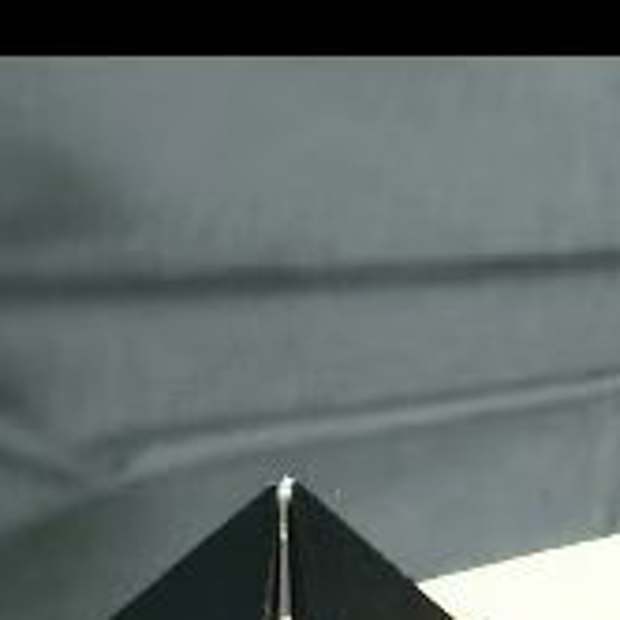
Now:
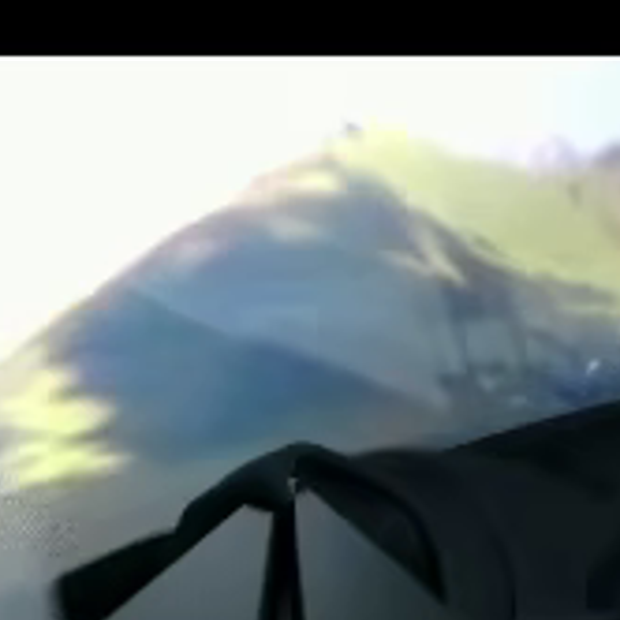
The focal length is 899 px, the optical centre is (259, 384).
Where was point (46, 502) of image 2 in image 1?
out of view
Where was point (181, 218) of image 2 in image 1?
out of view
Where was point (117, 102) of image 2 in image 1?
out of view
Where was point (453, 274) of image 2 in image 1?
out of view
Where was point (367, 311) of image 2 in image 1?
out of view
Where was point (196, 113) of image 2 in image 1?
out of view
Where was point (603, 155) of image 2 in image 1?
out of view
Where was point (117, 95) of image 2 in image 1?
out of view
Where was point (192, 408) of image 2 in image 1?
out of view
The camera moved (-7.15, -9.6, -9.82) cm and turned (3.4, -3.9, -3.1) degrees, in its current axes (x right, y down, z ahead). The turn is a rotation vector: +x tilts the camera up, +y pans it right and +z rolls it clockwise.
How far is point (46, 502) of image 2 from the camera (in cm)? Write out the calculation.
Same point in image 1: out of view, so can't triangulate
Depth by eye: about 24.8 cm
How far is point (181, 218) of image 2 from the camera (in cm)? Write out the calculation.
Same point in image 1: out of view, so can't triangulate
Depth by eye: about 23.9 cm
